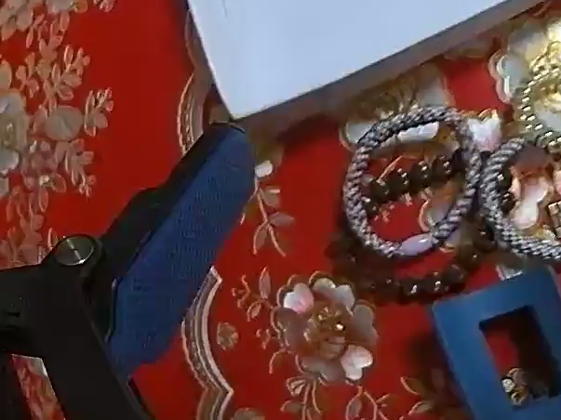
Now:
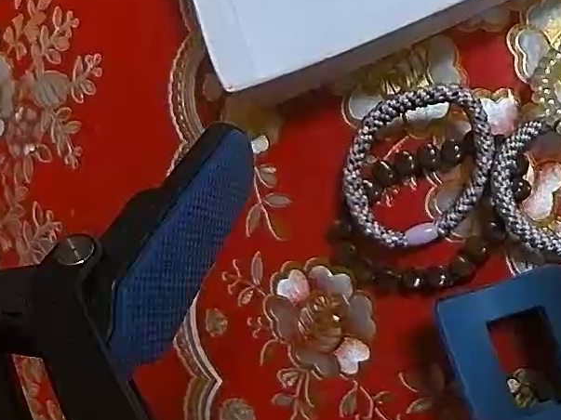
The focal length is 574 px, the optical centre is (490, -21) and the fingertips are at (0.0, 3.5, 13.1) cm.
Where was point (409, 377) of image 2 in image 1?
[411, 381]
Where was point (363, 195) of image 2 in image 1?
[361, 210]
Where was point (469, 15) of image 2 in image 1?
[454, 43]
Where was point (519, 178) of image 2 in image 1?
[505, 190]
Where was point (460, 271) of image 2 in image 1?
[454, 278]
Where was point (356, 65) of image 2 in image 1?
[351, 92]
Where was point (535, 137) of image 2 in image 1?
[518, 152]
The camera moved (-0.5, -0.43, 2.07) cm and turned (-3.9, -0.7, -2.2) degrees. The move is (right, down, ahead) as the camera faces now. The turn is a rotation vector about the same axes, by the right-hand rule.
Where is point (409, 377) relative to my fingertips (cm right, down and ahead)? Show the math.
Match in image 1: (411, 381)
Lens distortion: significant, but it mostly cancels in the depth
With the camera's turn undone = (411, 381) rotated by (3.9, 0.7, 2.2) degrees = (407, 322)
Disparity in y = 322 - 377 = -55 px
Pixels from centre = 322 - (-21) = 343 px
Depth = (focal length * move down - pixels from centre * move ahead) / disparity = (574 * (-0.43) - 343 * 2.07) / (-55) = (-246.82 - 710.01) / (-55) = -956.83 / (-55) = 17.4 cm
Right of the camera ~ -3.0 cm
Down from the camera ~ 14.8 cm
From the fingertips = (right, down, depth) - fingertips = (-3.0, 14.8, 17.4) - (0.0, 3.5, 13.1) = (-3.0, 11.3, 4.3) cm
If I closed now, would that point be between the fingertips? no
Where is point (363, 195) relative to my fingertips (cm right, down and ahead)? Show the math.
Match in image 1: (361, 210)
Lens distortion: too large to triangulate
Estimated depth ~ 19.6 cm
Right of the camera ~ -4.7 cm
Down from the camera ~ 7.9 cm
From the fingertips = (right, down, depth) - fingertips = (-4.7, 7.9, 19.6) - (0.0, 3.5, 13.1) = (-4.7, 4.4, 6.5) cm
If I closed now, would that point be between the fingertips? no
